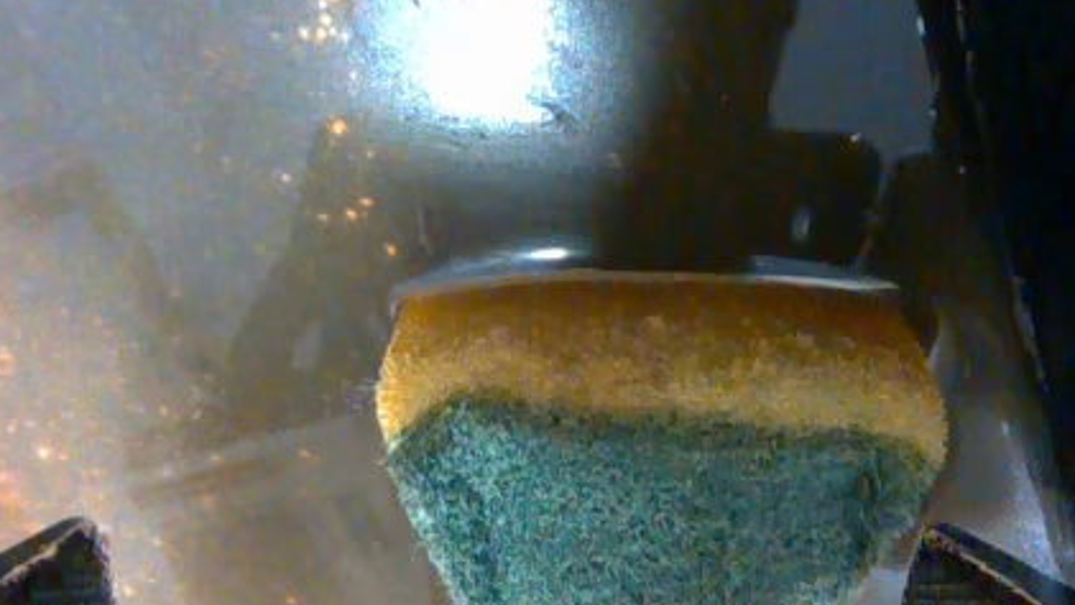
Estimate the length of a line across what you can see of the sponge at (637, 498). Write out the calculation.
Actual span ≈ 5.0 cm
Edge pixels: (403, 495), (921, 503)
Span in the image = sqrt((921 - 403)^2 + (503 - 495)^2) = 518 px
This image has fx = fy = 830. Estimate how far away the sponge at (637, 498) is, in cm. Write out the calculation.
Distance = focal length * actual span / span in the image = 830 * 5.0 / 518 = 8.0 cm
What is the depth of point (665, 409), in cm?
7.6
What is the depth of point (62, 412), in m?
0.113
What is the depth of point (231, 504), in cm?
11.4
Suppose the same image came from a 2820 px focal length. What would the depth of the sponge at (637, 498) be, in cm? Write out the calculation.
Distance = focal length * actual span / span in the image = 2820 * 5.0 / 518 = 27.2 cm
